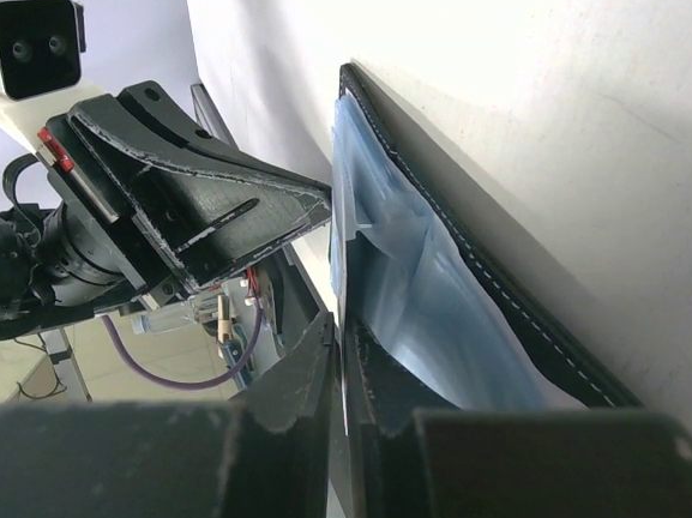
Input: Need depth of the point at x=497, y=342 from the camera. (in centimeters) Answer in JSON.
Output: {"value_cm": 11.3}
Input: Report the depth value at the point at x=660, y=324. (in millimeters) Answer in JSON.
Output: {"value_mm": 84}
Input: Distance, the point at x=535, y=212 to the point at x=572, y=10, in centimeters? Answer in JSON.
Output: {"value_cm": 4.1}
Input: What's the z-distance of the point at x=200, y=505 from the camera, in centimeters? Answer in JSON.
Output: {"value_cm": 2.9}
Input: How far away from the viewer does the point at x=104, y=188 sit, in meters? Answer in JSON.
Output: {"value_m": 0.207}
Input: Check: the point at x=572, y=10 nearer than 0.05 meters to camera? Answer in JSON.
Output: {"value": false}
